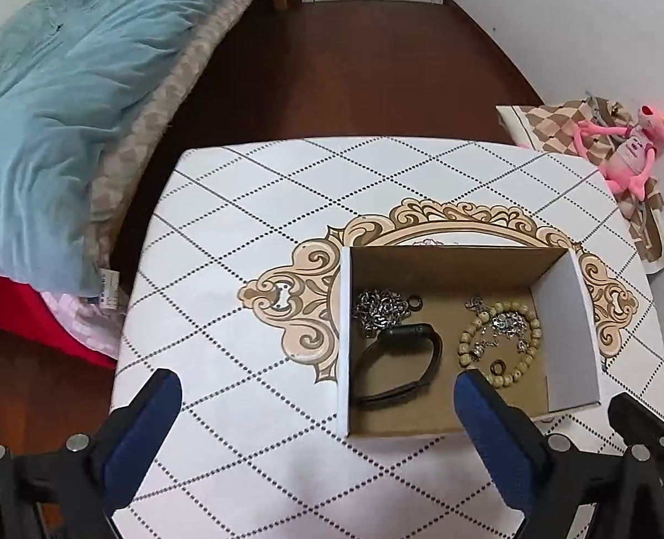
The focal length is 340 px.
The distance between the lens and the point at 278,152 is 35.9cm.
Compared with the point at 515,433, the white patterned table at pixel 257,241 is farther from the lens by 23.2cm.
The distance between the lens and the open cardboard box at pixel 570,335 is 20.3cm.
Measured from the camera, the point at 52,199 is 25.5cm away.
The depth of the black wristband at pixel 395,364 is 24.7cm.
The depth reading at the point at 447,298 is 26.9cm.
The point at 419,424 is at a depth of 22.5cm.
